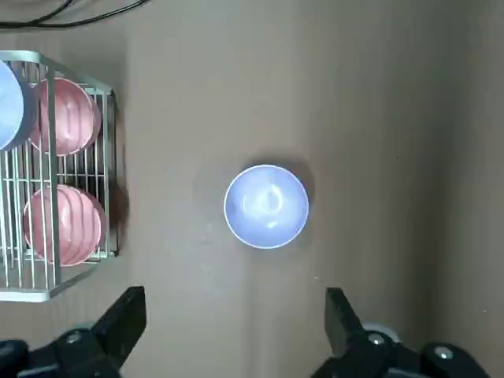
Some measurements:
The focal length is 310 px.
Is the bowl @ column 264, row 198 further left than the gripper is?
no
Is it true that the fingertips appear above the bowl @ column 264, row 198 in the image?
No.
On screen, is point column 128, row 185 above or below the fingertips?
Point column 128, row 185 appears above the fingertips in the photo.
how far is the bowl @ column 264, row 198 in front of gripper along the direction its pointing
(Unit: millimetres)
Looks like 376 mm.
